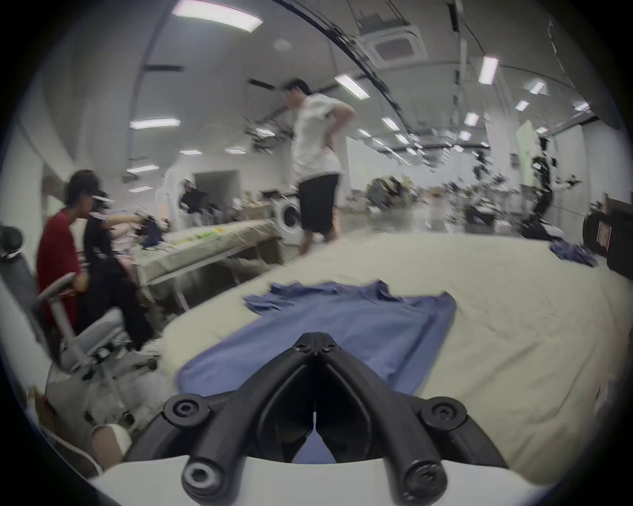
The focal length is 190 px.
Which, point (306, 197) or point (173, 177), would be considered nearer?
point (306, 197)

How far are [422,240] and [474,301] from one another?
54.9 cm

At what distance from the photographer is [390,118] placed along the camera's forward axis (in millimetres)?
5582

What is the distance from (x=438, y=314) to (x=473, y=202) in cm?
410.3

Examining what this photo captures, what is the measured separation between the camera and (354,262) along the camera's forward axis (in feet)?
2.18

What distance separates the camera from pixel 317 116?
0.99 meters

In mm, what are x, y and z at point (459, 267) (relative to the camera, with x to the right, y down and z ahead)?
(450, 43, 477)

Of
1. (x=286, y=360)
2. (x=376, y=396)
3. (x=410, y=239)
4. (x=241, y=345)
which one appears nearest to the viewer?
(x=376, y=396)

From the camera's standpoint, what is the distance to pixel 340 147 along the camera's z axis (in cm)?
639.9

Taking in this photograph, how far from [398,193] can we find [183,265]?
22.420 feet

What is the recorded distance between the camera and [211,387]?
20.1 cm

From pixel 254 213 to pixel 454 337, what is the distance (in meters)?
3.21

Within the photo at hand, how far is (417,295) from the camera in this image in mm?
388

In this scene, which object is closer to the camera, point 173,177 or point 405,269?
point 405,269

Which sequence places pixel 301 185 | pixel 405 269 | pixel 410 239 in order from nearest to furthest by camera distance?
pixel 405 269
pixel 410 239
pixel 301 185

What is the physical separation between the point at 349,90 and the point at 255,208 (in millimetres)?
3779

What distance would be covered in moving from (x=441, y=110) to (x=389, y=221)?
547.0 centimetres

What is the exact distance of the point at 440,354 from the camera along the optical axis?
21.6cm

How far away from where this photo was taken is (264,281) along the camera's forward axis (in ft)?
1.95

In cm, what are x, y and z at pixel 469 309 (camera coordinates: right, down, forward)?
(31.9, 11.5, 29.2)

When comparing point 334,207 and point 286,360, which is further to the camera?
point 334,207

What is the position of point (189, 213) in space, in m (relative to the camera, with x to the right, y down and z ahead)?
(-2.660, -0.855, 3.294)

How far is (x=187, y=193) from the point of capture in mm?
3133
